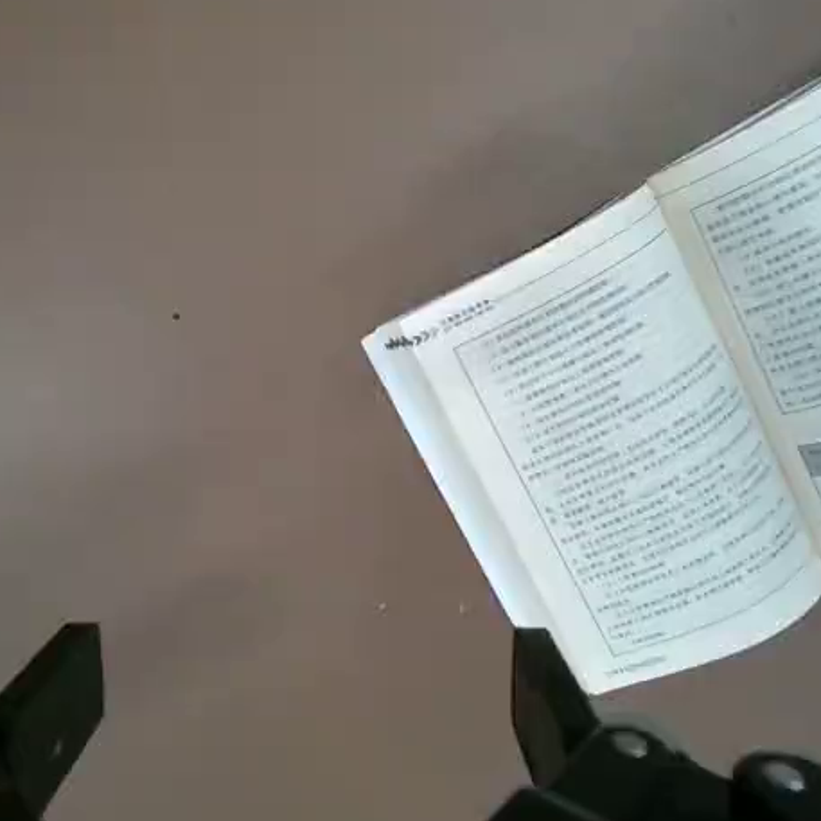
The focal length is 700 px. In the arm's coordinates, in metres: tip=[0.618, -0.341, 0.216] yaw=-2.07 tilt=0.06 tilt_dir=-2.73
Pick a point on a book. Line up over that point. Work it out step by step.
Book: pixel (662, 414)
Going straight down, the gripper lands at: (319, 438)
Gap right in the image ≈ 0.166 m
Gap up in the image ≈ 0.017 m
Image right, in the arm's axes = (cos(yaw), sin(yaw)) = (cos(-2.07), sin(-2.07)) = (-0.479, -0.878)
Image up, in the arm's axes = (-sin(yaw), cos(yaw)) = (0.878, -0.479)
Move = gap right × image right + gap up × image up = 0.166 × (-0.479, -0.878) + 0.017 × (0.878, -0.479) = (-0.065, -0.154) m
Target = tip + move = (0.618, -0.341) + (-0.065, -0.154) = (0.553, -0.495) m
Length of the move = √((-0.065)² + (-0.154)²) = 0.167 m
Lined up to begin with (within 0.02 m)? 0.167 ≥ 0.02, so no
